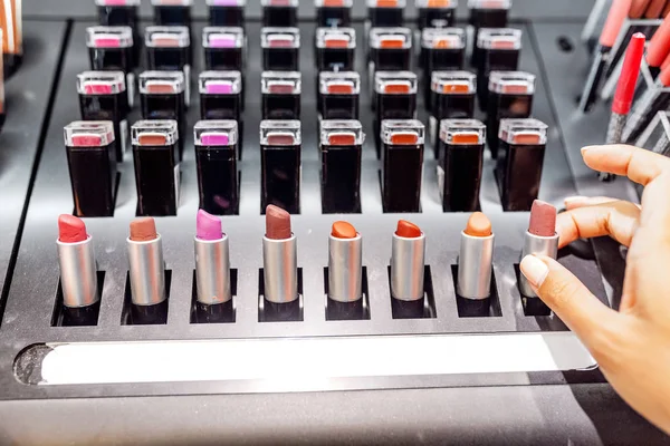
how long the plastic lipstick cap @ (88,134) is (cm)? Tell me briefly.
close to 2.6 centimeters
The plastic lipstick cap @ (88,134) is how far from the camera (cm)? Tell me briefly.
Somewhere near 59.4 centimeters.
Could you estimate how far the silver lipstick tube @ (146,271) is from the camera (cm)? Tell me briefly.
It's 57.8 centimeters away.
